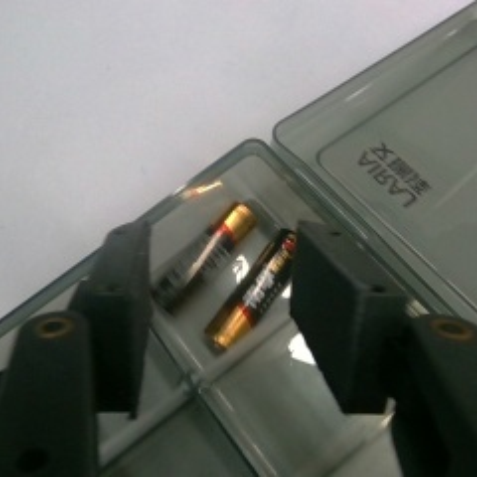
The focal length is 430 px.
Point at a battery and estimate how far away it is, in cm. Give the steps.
Position in the image: (251, 299)
Edges: (241, 280), (271, 302)
Size in the image = √((271 − 241)² + (302 − 280)²) = 37 px
Physical size ≈ 1.4 cm
Distance from the camera = focal length × physical size / size in the image = 430 × 1.4 / 37 = 16.3 cm
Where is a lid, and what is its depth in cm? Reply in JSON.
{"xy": [450, 146], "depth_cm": 17.4}
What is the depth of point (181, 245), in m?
0.164
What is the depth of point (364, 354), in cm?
7.6
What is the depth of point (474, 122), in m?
0.177
